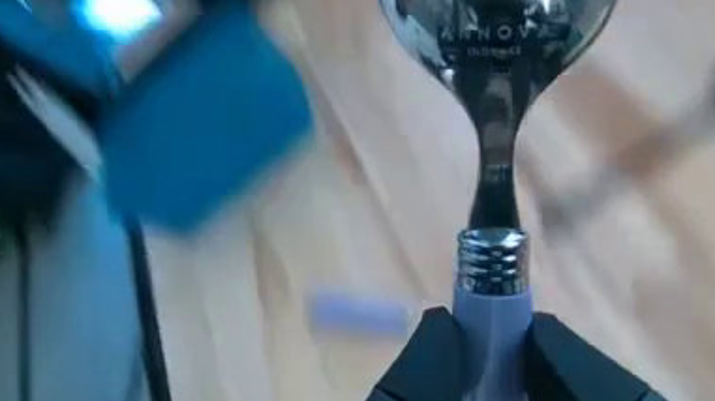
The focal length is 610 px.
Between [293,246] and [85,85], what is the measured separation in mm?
343

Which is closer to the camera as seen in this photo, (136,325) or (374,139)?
(374,139)

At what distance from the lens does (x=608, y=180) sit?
33.7 cm

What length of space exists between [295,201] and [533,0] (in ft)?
1.380

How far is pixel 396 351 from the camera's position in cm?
37.8

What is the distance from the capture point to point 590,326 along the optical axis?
1.009ft

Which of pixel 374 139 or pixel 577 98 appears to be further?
pixel 374 139

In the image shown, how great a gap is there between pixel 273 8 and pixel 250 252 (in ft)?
0.912

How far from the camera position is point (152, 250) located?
0.595 meters

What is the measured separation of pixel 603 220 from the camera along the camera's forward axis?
1.079 feet

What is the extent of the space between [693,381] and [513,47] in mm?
248

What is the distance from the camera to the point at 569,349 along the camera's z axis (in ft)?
0.272

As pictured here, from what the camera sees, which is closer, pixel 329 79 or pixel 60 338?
pixel 329 79

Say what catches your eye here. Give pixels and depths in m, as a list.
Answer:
- lilac-handled silver spoon [492,8]: 0.087 m

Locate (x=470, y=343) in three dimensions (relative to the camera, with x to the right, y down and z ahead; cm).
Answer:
(1.8, 2.3, 9.6)

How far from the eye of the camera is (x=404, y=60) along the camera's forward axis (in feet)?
1.613

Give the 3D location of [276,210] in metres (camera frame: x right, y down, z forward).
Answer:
(-0.063, 0.009, 0.509)

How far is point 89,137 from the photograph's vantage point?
2.219 ft
